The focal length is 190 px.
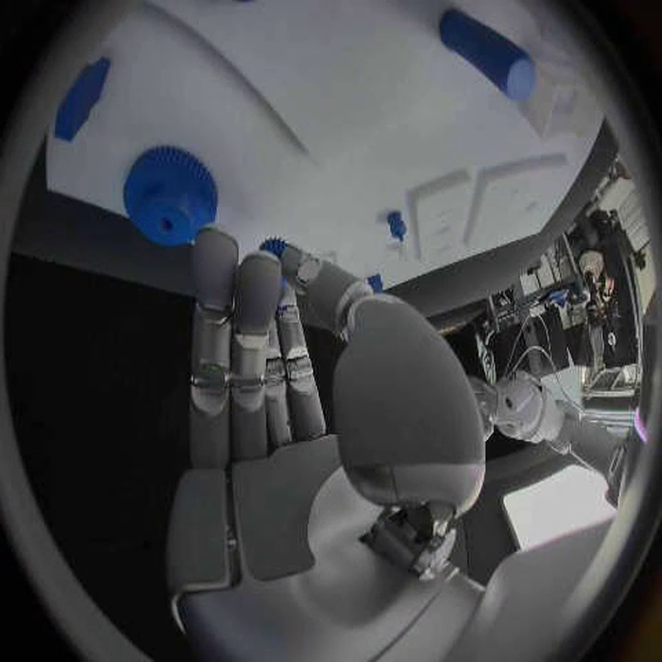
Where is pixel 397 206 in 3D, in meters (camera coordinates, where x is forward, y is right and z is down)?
(0.135, 0.060, -0.083)

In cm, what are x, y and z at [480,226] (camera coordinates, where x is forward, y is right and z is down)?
(15.5, 17.7, -9.5)

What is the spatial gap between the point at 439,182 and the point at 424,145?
3.6 centimetres

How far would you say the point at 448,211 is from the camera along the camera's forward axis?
0.132 meters

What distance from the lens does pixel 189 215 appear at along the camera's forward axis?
79 millimetres

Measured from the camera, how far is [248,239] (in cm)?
14.0

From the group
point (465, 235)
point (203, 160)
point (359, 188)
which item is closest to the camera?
point (203, 160)

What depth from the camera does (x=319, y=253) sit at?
179 mm

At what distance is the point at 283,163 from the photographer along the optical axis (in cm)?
9.1

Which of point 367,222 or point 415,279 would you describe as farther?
point 415,279

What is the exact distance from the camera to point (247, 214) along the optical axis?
11.8cm

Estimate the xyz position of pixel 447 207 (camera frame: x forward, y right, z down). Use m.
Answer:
(0.128, 0.106, -0.086)

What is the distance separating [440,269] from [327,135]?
0.895ft

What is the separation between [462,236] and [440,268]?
0.308 feet

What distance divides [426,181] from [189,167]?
0.513 ft

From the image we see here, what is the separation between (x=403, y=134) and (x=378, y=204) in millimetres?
55

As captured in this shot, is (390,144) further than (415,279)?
No

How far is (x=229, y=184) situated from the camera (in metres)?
0.092

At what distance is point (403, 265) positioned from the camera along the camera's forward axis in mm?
232

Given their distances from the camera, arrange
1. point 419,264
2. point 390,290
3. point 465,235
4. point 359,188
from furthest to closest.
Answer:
point 390,290 → point 419,264 → point 465,235 → point 359,188

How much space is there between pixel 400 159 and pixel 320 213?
67 mm

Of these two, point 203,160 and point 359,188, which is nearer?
point 203,160

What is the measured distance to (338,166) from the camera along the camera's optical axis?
9.8 cm
